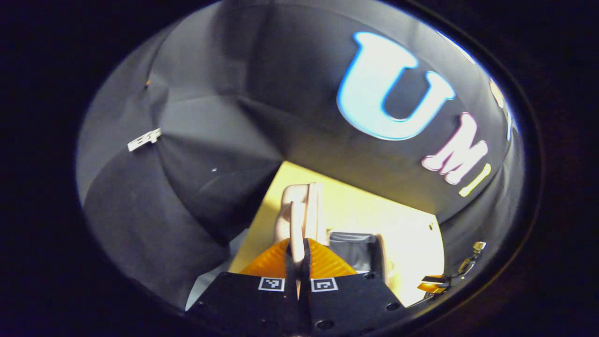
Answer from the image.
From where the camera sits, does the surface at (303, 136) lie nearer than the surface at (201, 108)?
no
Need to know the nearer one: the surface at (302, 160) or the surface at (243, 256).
the surface at (243, 256)
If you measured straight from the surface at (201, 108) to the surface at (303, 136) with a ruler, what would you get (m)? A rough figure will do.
0.35 m
